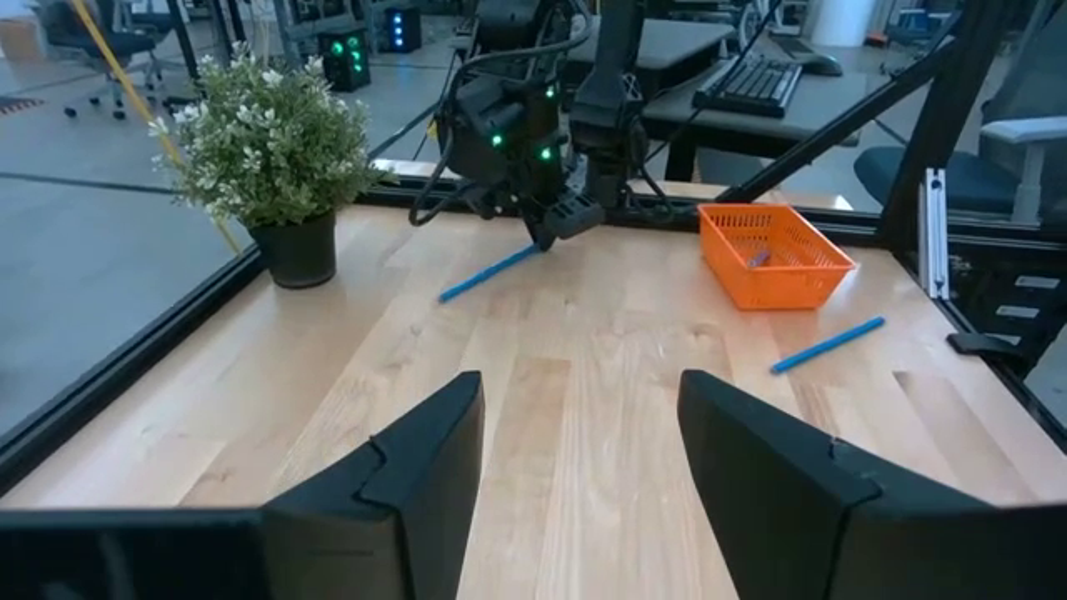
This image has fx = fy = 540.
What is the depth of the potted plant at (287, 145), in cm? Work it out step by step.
True span ≈ 14.2 cm
Endpoints: (222, 221), (330, 96)
Span in the image = √((330 − 222)² + (221 − 96)²) = 165 px
Distance = focal length × true span ÷ span in the image = 540 × 14.2 ÷ 165 = 46.5 cm
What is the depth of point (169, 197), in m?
2.839
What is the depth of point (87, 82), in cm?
398.1
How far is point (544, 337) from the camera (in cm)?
50.2
